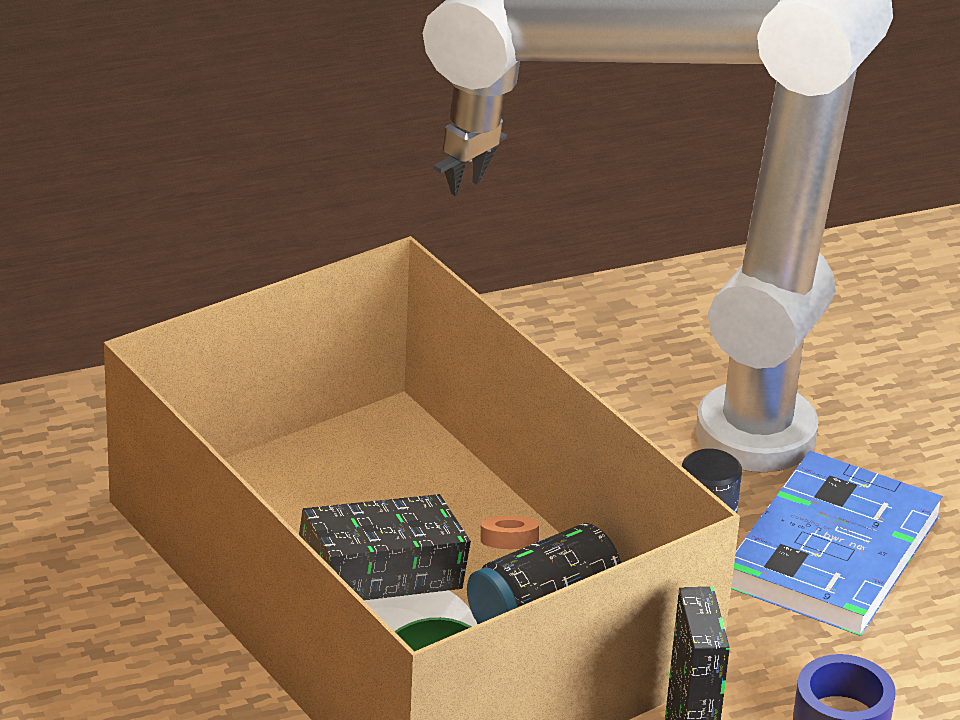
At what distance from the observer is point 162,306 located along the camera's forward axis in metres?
5.056

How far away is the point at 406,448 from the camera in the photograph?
3449 mm

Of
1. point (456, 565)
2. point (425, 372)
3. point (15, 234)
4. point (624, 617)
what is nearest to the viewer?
point (624, 617)

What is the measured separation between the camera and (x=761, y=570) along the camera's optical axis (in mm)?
3256

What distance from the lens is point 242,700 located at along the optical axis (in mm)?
3095

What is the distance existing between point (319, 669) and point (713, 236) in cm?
241.7

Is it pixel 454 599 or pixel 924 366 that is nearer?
pixel 454 599

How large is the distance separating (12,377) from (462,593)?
1.807 meters

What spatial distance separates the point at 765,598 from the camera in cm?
326.0

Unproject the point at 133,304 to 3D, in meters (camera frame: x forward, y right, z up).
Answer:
(5.057, -0.588, 0.094)

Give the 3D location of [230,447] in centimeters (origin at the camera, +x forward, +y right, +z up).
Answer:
(341.4, -28.6, -10.0)

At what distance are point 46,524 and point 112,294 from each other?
1.796 metres

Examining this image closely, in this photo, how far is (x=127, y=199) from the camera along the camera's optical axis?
5.320m

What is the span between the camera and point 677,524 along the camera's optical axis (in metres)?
3.122

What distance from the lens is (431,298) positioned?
3412mm

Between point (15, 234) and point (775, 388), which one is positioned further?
point (15, 234)

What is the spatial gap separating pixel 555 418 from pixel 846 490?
36.1cm
